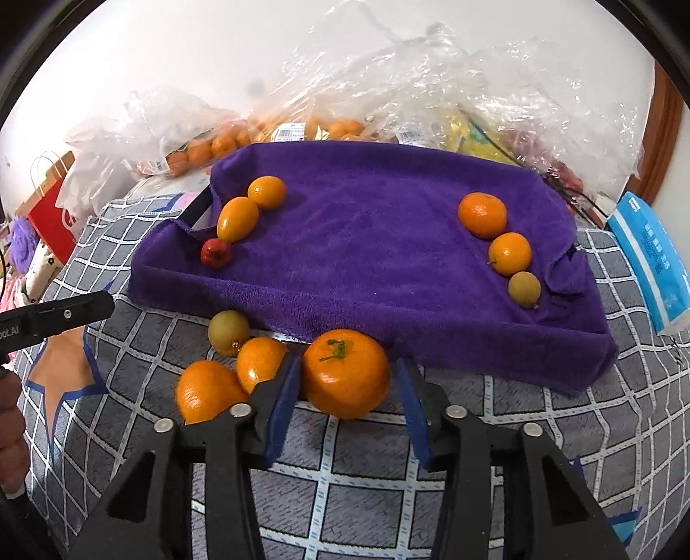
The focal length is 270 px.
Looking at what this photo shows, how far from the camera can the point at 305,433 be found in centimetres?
12.1

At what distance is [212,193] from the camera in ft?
0.703

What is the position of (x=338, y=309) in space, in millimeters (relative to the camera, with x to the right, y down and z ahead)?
(-6, 7, 127)

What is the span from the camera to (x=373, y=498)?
0.100 metres

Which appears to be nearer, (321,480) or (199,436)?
(199,436)

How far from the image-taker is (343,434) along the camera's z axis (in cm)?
12.1

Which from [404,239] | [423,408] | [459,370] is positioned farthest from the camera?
[404,239]

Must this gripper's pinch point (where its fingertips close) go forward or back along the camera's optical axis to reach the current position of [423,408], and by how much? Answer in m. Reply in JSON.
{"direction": "back", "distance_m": 0.051}

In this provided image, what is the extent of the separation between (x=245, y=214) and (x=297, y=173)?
100mm

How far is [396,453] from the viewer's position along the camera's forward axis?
0.113 m

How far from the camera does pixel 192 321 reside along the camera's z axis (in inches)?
6.40

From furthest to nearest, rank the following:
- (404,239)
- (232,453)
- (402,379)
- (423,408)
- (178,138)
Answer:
(178,138) > (404,239) > (402,379) > (423,408) > (232,453)

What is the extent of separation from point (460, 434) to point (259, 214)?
22.4 centimetres

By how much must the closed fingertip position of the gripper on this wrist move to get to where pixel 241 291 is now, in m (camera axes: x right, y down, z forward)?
(-0.060, -0.037, 0.007)

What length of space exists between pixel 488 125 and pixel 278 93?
27.2 centimetres

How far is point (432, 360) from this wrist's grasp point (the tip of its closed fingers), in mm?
44

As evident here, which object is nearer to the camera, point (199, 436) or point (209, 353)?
point (199, 436)

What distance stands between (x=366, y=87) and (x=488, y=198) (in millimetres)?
227

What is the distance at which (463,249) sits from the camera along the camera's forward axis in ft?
0.622

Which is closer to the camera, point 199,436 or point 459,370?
point 199,436

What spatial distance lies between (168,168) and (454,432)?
432 mm

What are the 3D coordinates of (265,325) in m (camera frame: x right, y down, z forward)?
(-0.049, 0.019, 0.149)

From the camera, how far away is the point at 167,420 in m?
0.063

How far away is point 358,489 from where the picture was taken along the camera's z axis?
0.103 m

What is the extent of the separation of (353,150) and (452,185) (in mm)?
108

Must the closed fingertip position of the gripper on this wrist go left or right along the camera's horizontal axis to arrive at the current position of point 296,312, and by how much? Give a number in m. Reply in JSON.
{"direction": "left", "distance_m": 0.028}

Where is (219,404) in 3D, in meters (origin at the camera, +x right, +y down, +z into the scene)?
(-0.059, 0.050, 0.102)
